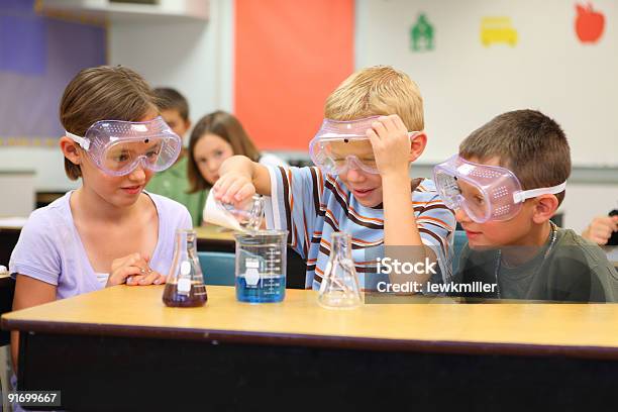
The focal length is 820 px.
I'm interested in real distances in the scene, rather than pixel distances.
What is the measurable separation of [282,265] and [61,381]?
497 millimetres

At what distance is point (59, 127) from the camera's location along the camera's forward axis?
6723 millimetres

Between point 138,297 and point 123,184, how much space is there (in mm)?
478

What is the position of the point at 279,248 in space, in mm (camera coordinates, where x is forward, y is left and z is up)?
(1719, 63, -90)

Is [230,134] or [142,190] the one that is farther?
[230,134]

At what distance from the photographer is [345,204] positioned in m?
2.18

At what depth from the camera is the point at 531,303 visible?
5.78 ft

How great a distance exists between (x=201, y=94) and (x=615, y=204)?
335 cm

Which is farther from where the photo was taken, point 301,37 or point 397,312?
point 301,37

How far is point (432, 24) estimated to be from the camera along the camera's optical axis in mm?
5969

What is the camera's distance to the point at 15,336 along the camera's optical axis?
203 centimetres

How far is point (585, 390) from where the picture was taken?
1371 mm

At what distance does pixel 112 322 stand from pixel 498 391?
69 centimetres

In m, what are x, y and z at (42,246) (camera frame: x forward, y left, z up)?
(2.07, 0.67, -0.10)

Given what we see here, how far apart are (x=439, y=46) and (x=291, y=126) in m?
1.34

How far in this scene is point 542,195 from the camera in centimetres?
199

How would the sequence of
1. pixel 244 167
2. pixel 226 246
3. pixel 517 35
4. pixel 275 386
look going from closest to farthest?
pixel 275 386 → pixel 244 167 → pixel 226 246 → pixel 517 35

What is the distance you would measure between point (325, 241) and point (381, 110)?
37 cm

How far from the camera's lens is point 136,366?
1.50 m

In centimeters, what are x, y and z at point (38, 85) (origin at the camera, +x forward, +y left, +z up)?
(648, 214, 95)

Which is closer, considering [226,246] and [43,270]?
[43,270]

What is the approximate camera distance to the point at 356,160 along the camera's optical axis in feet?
6.63

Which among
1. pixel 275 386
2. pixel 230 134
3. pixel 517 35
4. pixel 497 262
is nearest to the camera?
pixel 275 386
